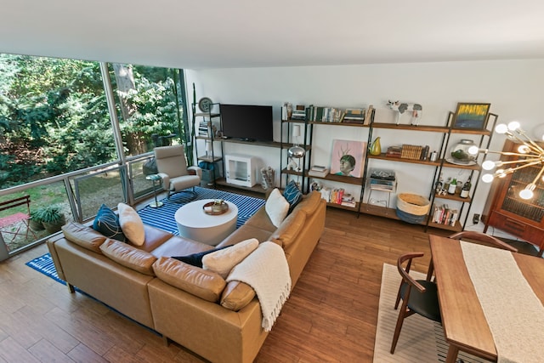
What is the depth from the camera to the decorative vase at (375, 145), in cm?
399.8
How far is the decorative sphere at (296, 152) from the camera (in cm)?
369.9
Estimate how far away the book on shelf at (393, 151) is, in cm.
392.4
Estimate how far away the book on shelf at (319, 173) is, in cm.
443.8
